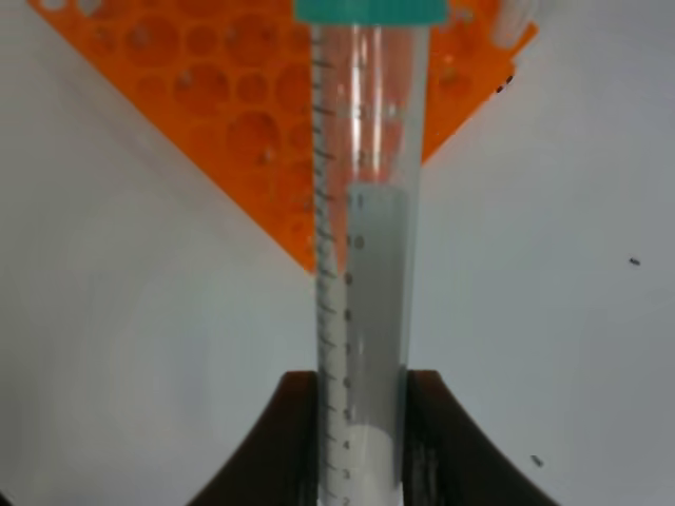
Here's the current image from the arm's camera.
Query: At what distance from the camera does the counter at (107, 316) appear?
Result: 35 cm
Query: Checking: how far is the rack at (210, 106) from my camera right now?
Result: 34 cm
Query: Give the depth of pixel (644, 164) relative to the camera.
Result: 35 cm
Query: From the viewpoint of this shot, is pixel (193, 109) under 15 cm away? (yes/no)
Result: No
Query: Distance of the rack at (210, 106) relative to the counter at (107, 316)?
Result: 13 cm
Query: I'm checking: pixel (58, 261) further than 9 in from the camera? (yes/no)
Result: Yes
